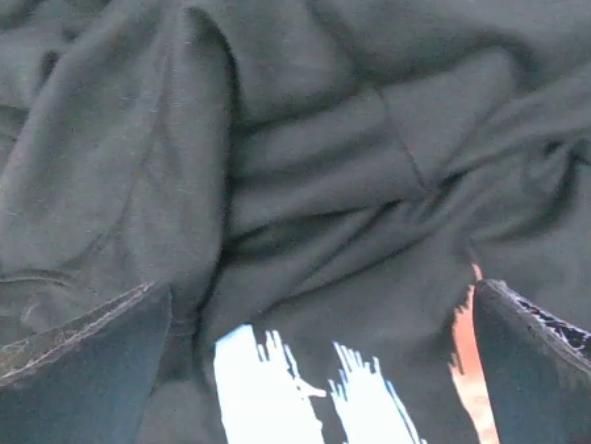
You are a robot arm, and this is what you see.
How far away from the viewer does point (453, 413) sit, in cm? 18.7 centimeters, roughly.
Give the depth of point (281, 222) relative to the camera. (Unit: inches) 6.6 inches or so.
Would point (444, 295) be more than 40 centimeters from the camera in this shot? No.
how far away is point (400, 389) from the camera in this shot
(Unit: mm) Roughly 193 millimeters.
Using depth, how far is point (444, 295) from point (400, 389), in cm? About 4.1 centimeters.
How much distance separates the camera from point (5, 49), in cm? Maybe 15.4 centimeters.
